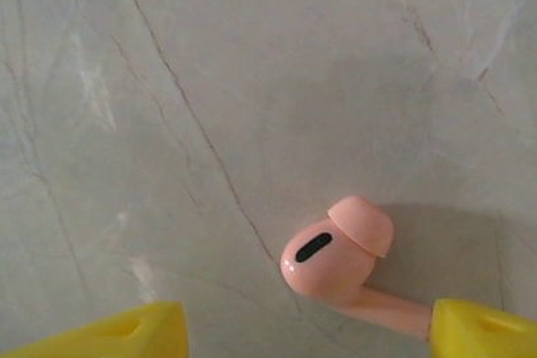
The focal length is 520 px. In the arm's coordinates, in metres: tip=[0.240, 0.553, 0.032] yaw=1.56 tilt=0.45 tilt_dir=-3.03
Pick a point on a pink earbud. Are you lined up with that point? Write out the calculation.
Pink earbud: at (328, 258)
Going straight down, the gripper lands at: (309, 304)
Gap right in the picture ≈ 0.005 m
Gap up in the picture ≈ 0.013 m
Picture right, in the arm's axes = (cos(yaw), sin(yaw)) = (cos(1.56), sin(1.56)) = (0.011, 1.000)
Picture up, in the arm's axes = (-sin(yaw), cos(yaw)) = (-1.000, 0.011)
Move = gap right × picture right + gap up × picture up = 0.005 × (0.011, 1.000) + 0.013 × (-1.000, 0.011) = (-0.013, 0.005) m
New position = tip + move = (0.240, 0.553) + (-0.013, 0.005) = (0.227, 0.558) m
Distance to move = √((-0.013)² + 0.005²) = 0.014 m
Lined up (within 0.02 m)? 0.014 < 0.02, so yes
